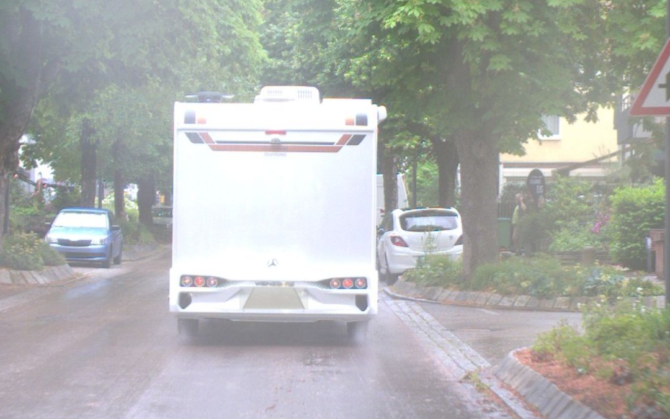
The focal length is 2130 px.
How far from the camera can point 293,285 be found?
22.3 m

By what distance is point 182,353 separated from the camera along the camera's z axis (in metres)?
21.4

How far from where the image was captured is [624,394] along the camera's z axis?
47.9ft

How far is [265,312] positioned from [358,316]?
97cm

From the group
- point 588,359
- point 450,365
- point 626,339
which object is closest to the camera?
point 588,359

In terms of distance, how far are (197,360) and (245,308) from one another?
1.93 meters

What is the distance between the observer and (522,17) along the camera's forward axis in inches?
1182

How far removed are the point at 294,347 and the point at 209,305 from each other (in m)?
1.00

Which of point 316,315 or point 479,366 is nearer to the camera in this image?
point 479,366

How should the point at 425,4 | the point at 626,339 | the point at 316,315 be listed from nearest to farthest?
the point at 626,339, the point at 316,315, the point at 425,4

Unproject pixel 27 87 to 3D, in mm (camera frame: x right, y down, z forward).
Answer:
(-5873, -2317, 40593)

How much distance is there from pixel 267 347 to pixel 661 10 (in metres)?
10.4

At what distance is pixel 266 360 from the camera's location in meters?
22.4

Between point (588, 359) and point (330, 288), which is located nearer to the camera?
point (588, 359)

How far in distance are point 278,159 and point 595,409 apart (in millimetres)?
8783

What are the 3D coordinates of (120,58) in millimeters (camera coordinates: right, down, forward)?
(-4018, -2812, 39725)

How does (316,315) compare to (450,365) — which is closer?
(450,365)

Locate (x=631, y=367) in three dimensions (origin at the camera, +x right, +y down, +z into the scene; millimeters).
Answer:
(2301, 1218, 16472)

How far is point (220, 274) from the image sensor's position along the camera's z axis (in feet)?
73.6

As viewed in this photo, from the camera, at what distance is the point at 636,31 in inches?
1187

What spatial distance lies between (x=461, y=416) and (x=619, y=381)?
117 centimetres

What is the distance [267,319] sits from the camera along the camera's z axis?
22398mm

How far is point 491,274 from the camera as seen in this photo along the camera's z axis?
3377cm
